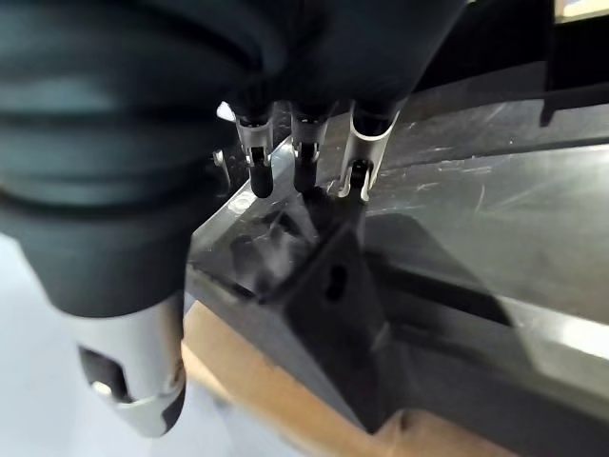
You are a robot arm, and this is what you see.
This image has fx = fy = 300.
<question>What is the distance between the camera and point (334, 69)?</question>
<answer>Point (334, 69) sits about 69 mm away.</answer>
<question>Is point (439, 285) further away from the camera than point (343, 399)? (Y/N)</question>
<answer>Y.</answer>
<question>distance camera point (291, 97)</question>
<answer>The camera is 79 mm from point (291, 97).</answer>
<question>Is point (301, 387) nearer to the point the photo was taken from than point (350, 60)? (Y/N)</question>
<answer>N.</answer>
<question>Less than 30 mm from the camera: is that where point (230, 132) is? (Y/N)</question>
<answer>N.</answer>
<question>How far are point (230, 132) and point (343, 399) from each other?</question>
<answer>Best guess: 90 mm.</answer>
